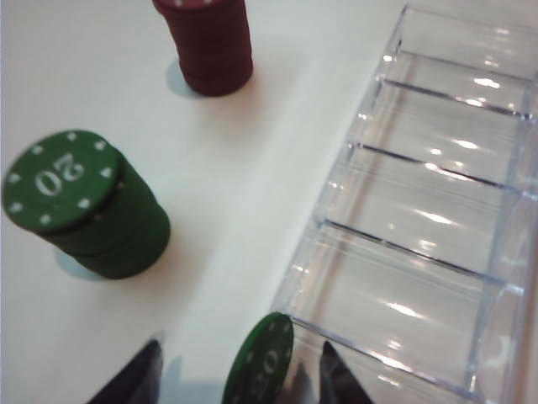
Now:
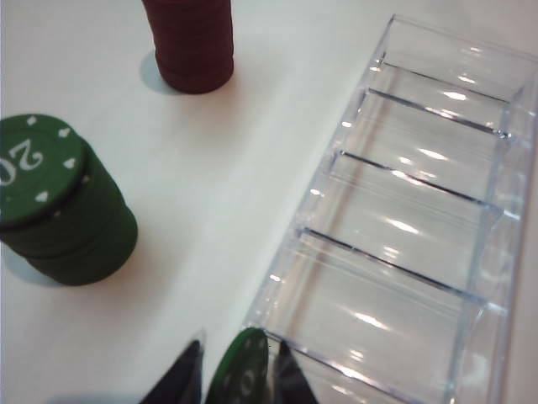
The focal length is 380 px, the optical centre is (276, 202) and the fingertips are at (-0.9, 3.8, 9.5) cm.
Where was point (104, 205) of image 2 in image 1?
[138, 207]
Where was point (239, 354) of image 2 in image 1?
[263, 335]
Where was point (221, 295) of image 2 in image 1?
[248, 285]
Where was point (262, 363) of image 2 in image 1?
[287, 345]
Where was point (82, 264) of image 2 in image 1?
[122, 260]
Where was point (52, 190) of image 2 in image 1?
[92, 197]
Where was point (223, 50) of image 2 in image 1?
[241, 53]
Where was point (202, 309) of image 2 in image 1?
[231, 298]
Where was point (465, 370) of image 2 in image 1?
[486, 349]
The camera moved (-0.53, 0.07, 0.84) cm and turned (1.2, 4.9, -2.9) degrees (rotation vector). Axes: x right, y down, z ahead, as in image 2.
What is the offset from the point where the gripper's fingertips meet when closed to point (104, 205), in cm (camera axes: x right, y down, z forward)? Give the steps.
Match in image 1: (138, 207)
Lens distortion: small
Corrected for the turn = (138, 207) rotated by (-1.2, -4.9, 2.9) degrees = (100, 207)
Parallax in x = 100 − 104 = -4 px, too small to triangulate
Estimated depth ≈ 12.5 cm
Right of the camera = (x − centre x) × depth ÷ focal length = (104 − 276) × 12.5 ÷ 380 = -5.7 cm
Down from the camera = (y − centre y) × depth ÷ focal length = (205 − 202) × 12.5 ÷ 380 = 0.1 cm
Offset = (right, down, depth) − fingertips = (-5.7, 0.1, 12.5) − (-0.9, 3.8, 9.5) = (-4.8, -3.7, 3.0) cm
Between the fingers? no
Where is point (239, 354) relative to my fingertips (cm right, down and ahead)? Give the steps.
Match in image 1: (263, 335)
Lens distortion: small
Corrected for the turn = (263, 335) rotated by (-1.2, -4.9, 2.9) degrees = (223, 343)
Parallax in x = 223 − 239 = -16 px
Pixels from centre = 223 − 276 = -53 px
Depth = (focal length × move right − pixels from centre × move ahead) ÷ parallax = (380 × (-0.53) − (-53) × 0.84) ÷ (-16) = (-201.4 − (-44.52)) ÷ (-16) = -156.88 ÷ (-16) = 9.8 cm
Right of the camera = (x − centre x) × depth ÷ focal length = (239 − 276) × 9.8 ÷ 380 = -1.0 cm
Down from the camera = (y − centre y) × depth ÷ focal length = (354 − 202) × 9.8 ÷ 380 = 3.9 cm
Offset = (right, down, depth) − fingertips = (-1.0, 3.9, 9.8) − (-0.9, 3.8, 9.5) = (-0.1, 0.1, 0.3) cm
Between the fingers? yes
